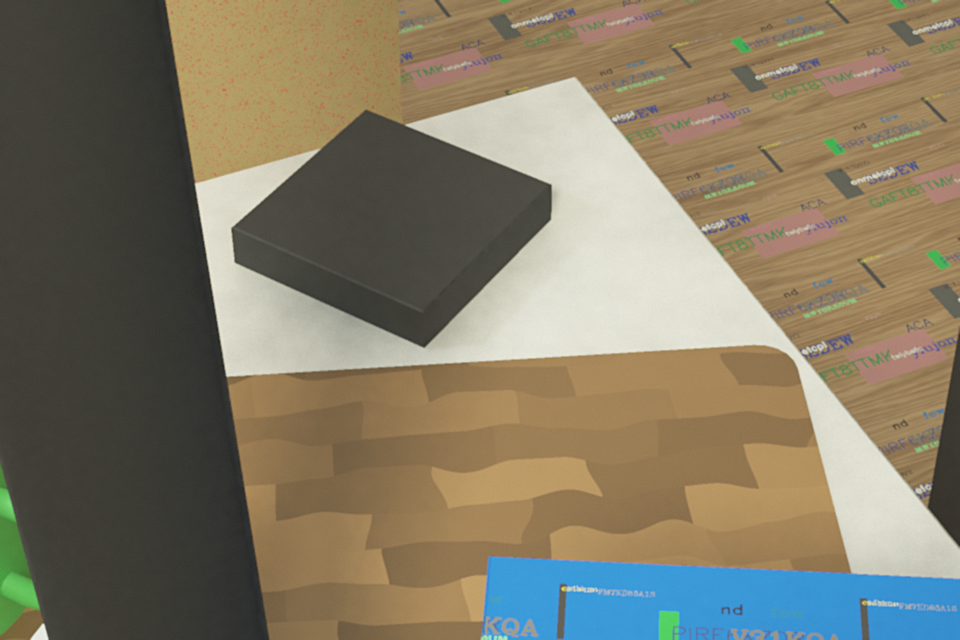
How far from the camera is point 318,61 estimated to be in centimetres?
138.4

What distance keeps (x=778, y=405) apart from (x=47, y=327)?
0.480 meters

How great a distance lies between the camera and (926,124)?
2.557 meters

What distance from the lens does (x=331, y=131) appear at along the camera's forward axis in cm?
142.2

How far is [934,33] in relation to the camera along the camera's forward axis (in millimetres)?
2682

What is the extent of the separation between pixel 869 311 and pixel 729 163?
267mm

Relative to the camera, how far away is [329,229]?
1.008 metres

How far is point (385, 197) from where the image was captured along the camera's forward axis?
1.024m

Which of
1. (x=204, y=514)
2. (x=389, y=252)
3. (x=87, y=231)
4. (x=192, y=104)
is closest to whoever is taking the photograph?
(x=87, y=231)

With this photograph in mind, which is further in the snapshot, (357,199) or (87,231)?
(357,199)

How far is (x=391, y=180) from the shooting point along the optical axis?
1.032m

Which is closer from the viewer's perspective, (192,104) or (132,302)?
(132,302)

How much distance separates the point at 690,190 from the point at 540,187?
1.463 metres

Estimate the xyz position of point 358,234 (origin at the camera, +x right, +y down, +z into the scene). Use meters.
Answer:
(-0.052, -0.037, 1.005)

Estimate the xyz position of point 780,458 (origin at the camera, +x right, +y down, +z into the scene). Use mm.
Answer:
(120, 55, 933)

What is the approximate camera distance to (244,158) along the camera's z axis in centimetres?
140.6

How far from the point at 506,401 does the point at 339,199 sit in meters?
0.130

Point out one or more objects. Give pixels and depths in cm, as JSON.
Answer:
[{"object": "box", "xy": [393, 226], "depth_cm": 100.9}]
